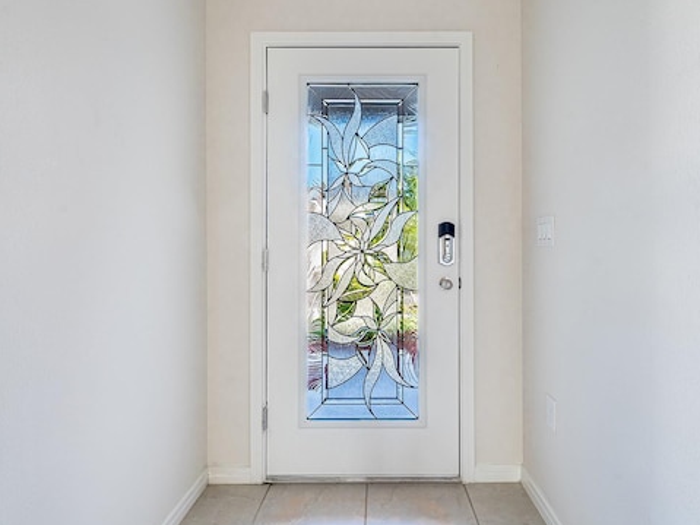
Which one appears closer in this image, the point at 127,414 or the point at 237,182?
the point at 127,414

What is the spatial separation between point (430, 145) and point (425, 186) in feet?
0.62

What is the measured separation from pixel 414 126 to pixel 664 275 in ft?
4.82

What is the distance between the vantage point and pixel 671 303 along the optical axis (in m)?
1.25

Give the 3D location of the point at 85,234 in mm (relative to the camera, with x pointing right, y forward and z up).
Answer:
(-714, 1495, 76)

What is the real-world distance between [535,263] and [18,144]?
1.88 m

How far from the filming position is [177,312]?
7.15 ft

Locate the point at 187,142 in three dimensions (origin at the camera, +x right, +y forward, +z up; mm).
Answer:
(-673, 2273, 499)

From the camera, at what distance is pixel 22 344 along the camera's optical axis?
125 cm

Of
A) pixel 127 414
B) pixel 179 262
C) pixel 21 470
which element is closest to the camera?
pixel 21 470

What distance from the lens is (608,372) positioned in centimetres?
159

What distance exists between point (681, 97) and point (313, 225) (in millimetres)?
1645

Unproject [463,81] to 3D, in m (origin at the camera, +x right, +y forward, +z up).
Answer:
(0.53, 2.49, 0.84)

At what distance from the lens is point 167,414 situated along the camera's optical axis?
2097mm

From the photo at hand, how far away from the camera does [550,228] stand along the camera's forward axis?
210 cm

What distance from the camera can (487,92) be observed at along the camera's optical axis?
2492 millimetres

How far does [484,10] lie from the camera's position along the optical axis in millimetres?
2478

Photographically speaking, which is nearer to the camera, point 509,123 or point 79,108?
point 79,108

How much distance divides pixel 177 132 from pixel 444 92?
1.20 meters

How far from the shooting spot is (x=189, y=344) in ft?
7.60

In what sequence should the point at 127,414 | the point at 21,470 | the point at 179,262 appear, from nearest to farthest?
the point at 21,470 → the point at 127,414 → the point at 179,262

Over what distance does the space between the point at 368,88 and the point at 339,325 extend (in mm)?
1105

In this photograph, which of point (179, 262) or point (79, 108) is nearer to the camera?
point (79, 108)
